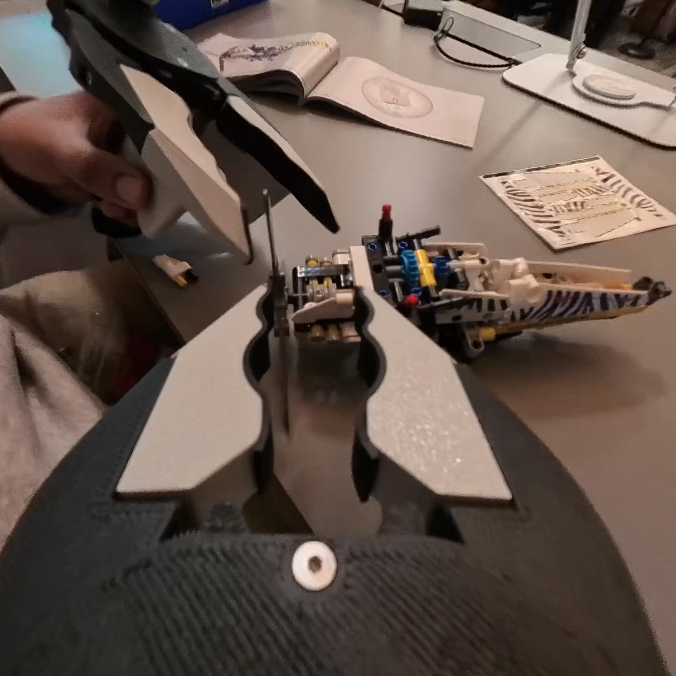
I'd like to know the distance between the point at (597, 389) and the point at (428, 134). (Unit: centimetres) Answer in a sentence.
The distance of the point at (597, 389) from the point at (428, 134) is about 29.0 cm.
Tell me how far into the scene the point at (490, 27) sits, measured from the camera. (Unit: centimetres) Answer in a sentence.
The depth of the point at (490, 27) is 59.2 cm.
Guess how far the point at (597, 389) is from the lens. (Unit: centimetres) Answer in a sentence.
The camera sees the point at (597, 389) at a depth of 22.7 cm.
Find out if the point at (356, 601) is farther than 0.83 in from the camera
Yes.
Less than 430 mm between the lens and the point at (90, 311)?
Yes.
